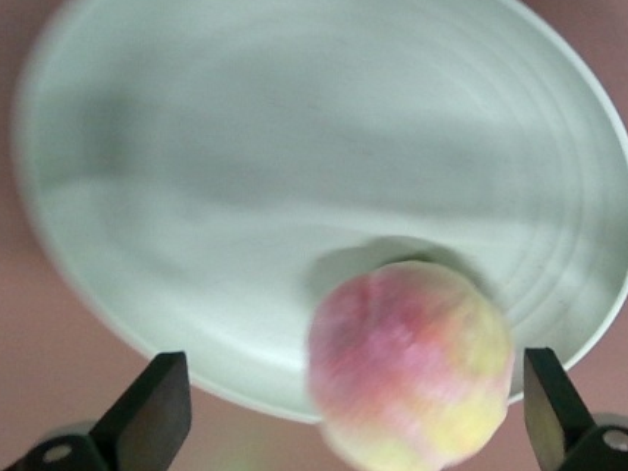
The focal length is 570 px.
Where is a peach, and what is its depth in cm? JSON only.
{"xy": [410, 373], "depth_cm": 17.9}
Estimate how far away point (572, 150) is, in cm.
19.3
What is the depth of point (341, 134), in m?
0.209
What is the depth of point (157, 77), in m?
0.204
